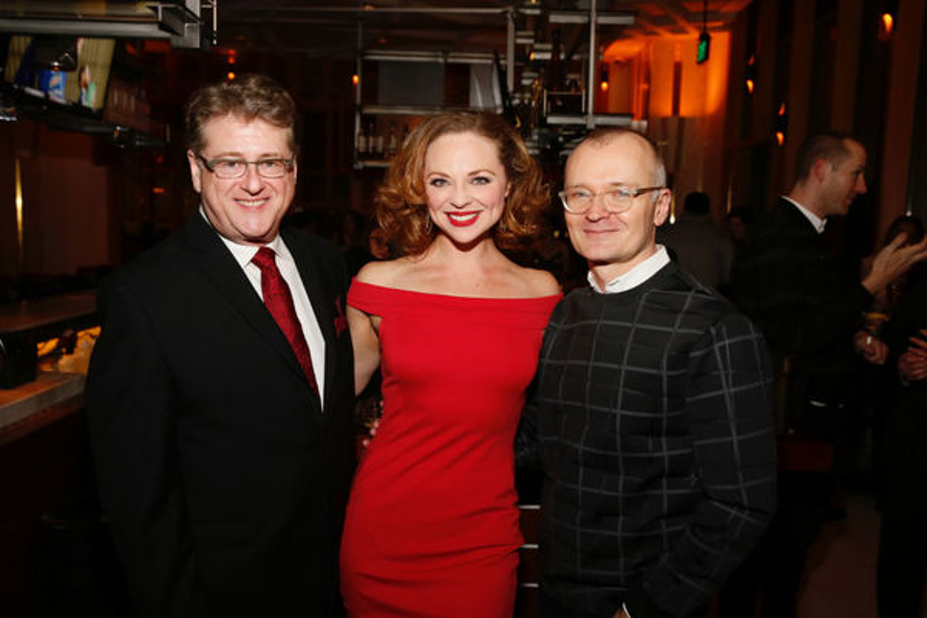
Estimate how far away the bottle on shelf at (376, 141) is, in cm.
625.0
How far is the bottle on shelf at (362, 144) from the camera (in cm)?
614.3
